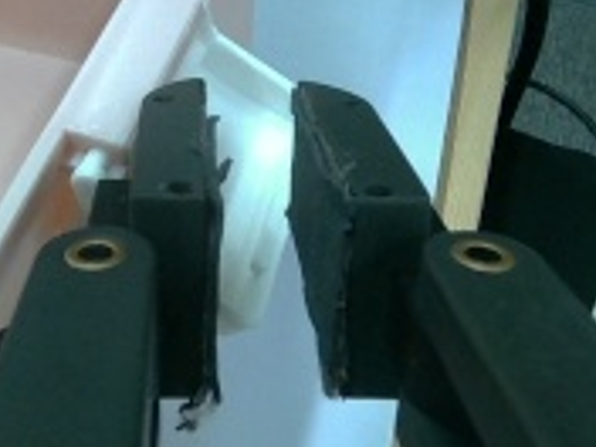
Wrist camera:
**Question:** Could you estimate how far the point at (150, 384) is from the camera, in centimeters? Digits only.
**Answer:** 6.2

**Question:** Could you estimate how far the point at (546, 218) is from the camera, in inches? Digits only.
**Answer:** 14.5

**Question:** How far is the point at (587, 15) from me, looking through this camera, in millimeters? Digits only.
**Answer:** 1220

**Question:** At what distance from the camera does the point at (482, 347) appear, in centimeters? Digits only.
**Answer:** 6.6

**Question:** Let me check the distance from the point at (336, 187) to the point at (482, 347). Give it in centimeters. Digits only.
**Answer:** 2.8

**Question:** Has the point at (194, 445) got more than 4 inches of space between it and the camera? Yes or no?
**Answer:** yes

